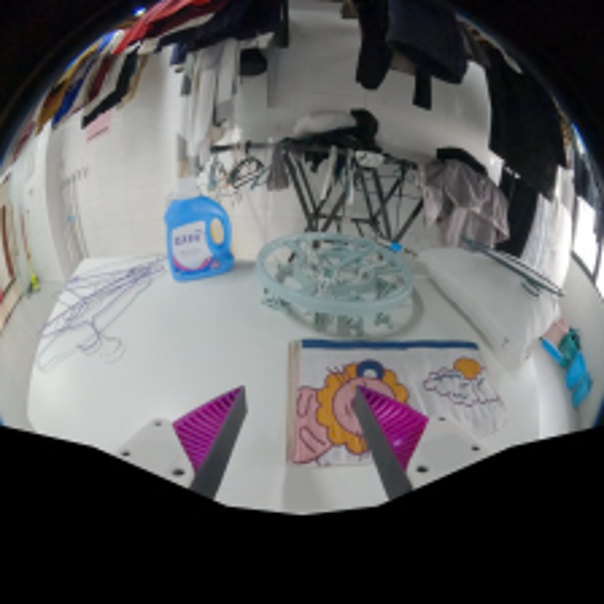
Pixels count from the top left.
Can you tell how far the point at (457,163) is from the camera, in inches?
30.7 in
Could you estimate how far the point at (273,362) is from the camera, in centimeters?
33.4 cm
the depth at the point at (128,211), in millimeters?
1419 mm
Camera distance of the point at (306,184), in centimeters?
137.7 cm
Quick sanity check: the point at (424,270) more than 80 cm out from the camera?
nope
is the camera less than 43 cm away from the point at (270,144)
nope
